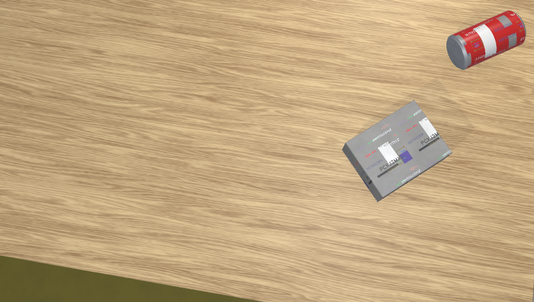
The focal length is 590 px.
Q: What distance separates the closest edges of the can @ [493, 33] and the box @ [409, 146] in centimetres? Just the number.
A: 11.5
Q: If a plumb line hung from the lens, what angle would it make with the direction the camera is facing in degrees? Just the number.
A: 13
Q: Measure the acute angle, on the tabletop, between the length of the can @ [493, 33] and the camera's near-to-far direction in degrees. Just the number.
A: 69
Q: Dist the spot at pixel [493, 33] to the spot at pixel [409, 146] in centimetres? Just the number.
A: 25.1
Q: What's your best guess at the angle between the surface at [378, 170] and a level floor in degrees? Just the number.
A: 0
